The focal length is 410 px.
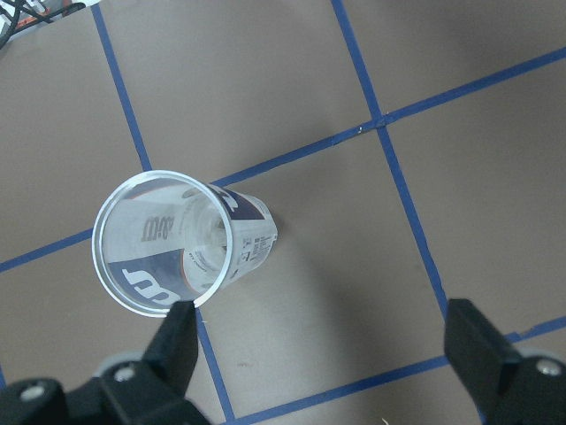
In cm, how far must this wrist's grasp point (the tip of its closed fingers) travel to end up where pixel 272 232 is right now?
22.9

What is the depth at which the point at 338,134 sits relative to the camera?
40.2 cm

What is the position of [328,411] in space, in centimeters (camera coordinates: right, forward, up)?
(3.6, 39.4, -19.1)

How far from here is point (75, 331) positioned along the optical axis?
42.9cm

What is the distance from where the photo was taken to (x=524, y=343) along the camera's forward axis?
37.5 centimetres

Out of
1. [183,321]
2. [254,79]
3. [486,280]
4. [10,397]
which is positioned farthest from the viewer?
[254,79]

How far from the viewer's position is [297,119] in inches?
16.08

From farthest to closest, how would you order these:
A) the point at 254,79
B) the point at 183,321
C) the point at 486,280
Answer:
1. the point at 254,79
2. the point at 486,280
3. the point at 183,321

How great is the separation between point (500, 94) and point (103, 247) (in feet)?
1.186

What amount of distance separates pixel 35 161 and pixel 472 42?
18.14 inches

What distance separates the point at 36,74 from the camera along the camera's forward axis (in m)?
0.446

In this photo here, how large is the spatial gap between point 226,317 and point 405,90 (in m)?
0.281

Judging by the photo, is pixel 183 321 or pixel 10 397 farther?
pixel 183 321

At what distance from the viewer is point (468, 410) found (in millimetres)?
379

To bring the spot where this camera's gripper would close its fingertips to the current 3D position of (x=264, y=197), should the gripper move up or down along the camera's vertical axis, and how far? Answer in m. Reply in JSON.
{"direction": "up", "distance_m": 0.052}

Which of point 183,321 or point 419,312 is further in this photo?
point 419,312

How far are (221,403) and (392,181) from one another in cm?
27.4

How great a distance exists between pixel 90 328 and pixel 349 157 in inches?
12.48

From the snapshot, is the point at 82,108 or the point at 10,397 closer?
the point at 10,397

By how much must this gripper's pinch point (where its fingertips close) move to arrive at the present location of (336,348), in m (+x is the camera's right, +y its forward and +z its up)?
(0.033, 0.236, -0.093)

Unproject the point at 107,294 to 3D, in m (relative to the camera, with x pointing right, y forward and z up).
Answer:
(-0.188, 0.426, -0.086)

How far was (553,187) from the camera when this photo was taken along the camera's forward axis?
1.237ft

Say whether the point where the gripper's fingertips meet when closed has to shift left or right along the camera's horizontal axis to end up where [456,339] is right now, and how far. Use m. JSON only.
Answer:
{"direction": "right", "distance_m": 0.042}

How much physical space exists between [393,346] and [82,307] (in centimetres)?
31.6

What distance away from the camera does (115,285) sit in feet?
0.785

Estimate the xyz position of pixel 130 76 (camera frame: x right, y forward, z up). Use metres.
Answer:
(-0.167, 0.432, 0.141)

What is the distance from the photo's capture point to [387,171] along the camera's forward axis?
39.6 cm
